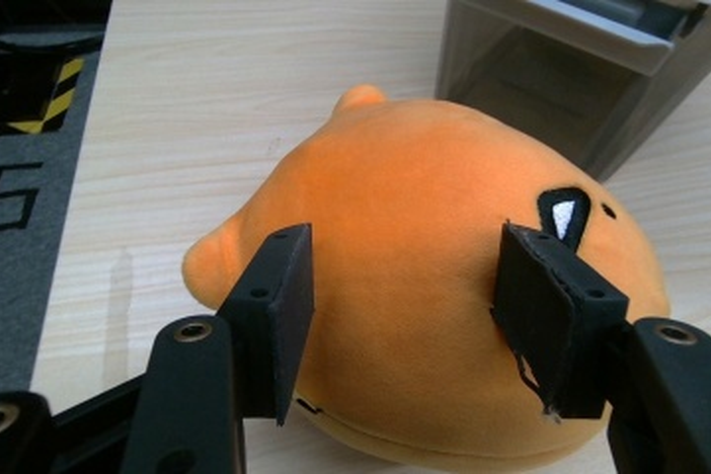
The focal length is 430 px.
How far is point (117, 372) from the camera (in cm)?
18.1
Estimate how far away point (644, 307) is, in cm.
10.3
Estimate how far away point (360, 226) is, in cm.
10.5
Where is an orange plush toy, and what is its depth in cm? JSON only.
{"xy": [407, 182], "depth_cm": 10.4}
